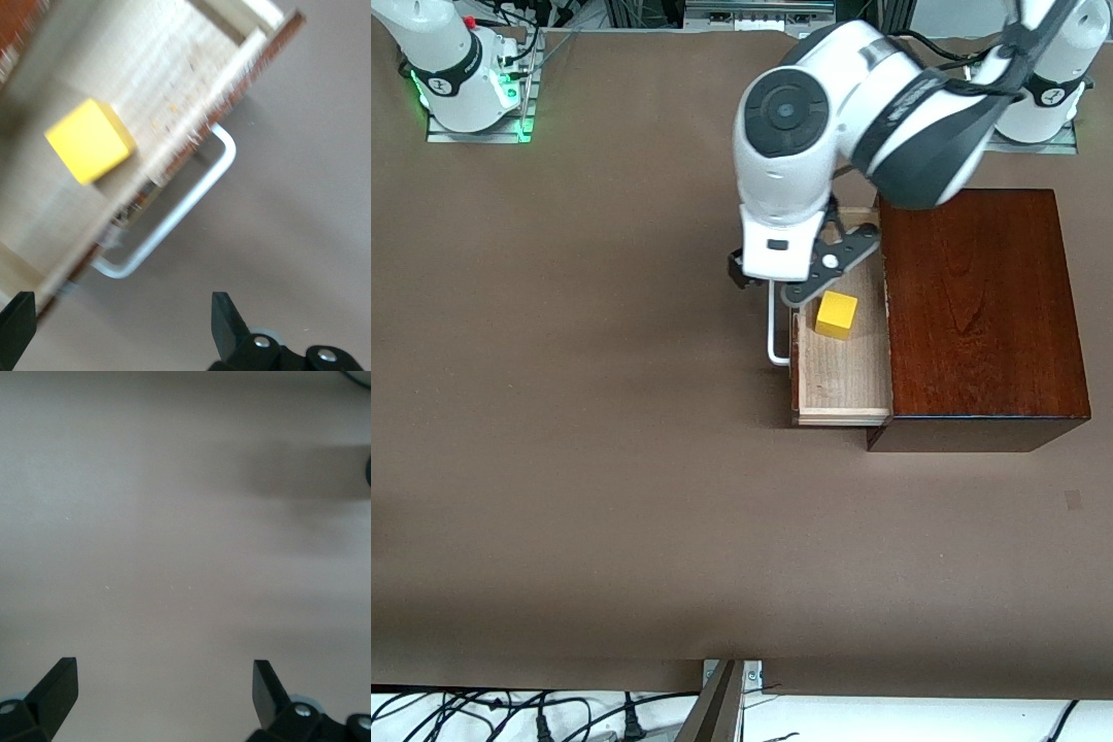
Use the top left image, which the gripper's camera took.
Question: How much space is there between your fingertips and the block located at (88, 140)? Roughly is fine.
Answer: 124 millimetres

